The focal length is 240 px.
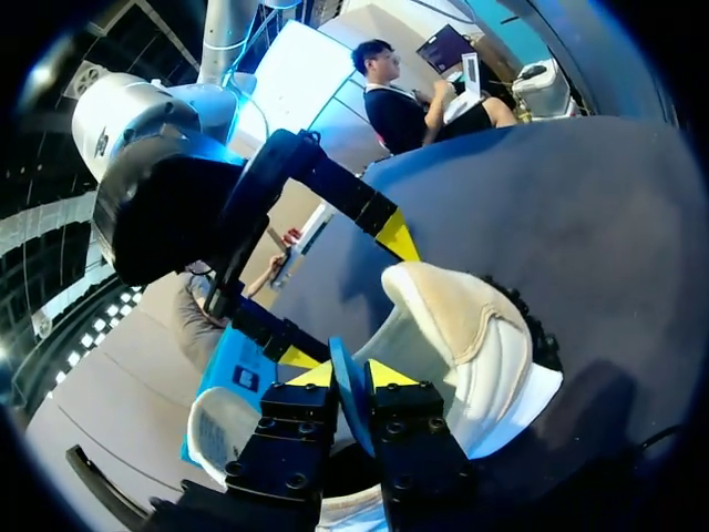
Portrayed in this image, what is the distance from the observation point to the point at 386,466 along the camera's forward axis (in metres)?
0.043

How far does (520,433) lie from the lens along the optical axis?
8.8 centimetres

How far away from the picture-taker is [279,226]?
2.116 meters

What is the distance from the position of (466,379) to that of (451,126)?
3.872 feet

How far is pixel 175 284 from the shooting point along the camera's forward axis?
6.756 ft

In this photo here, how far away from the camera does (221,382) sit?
0.344 m

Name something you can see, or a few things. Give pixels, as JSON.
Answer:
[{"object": "insole", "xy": [352, 405]}]

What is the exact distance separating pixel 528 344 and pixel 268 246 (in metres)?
2.373

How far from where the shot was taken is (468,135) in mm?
352

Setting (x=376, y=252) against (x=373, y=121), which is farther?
(x=373, y=121)

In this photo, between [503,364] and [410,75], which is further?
[410,75]

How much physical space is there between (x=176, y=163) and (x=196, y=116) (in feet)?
0.371

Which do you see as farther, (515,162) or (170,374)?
(170,374)

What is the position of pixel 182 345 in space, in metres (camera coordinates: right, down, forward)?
(-0.936, 0.407, 0.992)

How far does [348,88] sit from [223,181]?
1801 millimetres

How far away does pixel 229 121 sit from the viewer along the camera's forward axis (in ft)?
0.701

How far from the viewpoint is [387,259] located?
368 mm

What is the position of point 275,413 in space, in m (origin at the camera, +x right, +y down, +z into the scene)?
(-0.026, 0.049, 0.066)
